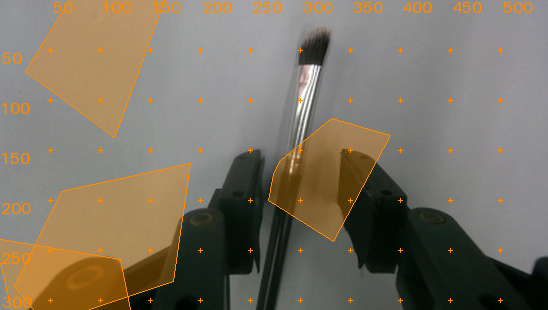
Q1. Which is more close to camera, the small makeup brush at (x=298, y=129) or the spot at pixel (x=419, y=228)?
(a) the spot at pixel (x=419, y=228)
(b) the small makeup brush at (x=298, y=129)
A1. a

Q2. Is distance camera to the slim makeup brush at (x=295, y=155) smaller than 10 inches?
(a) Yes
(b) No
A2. a

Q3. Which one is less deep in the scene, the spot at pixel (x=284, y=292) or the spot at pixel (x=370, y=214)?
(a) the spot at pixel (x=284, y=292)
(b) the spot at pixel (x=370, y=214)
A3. b

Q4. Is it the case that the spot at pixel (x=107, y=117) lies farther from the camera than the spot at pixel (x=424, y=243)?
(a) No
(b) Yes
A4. b

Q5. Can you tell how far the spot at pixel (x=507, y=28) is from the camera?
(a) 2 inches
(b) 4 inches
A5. b

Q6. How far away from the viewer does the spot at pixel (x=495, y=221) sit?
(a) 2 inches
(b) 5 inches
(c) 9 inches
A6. b

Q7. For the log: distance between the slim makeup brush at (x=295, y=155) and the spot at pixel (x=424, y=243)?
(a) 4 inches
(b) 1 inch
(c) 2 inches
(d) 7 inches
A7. c

